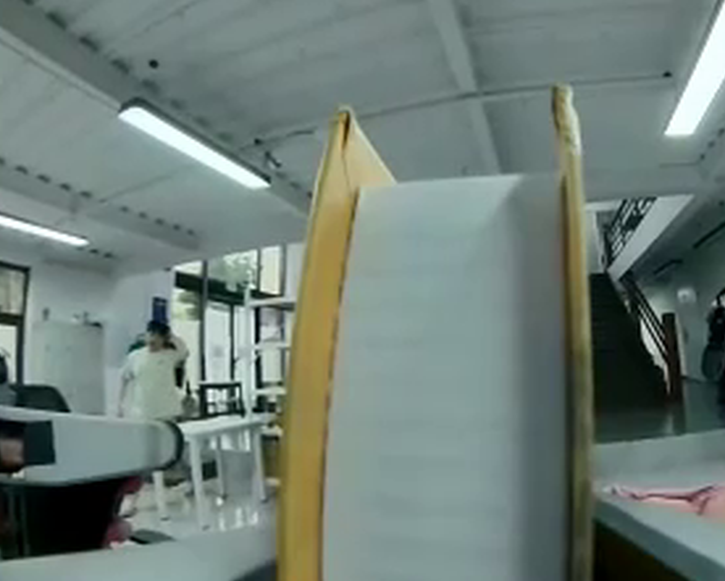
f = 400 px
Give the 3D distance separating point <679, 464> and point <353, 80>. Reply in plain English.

It's about 3.93 meters.

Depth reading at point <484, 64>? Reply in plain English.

2.07 meters.

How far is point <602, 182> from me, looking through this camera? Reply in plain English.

I'd say 3.07 meters.

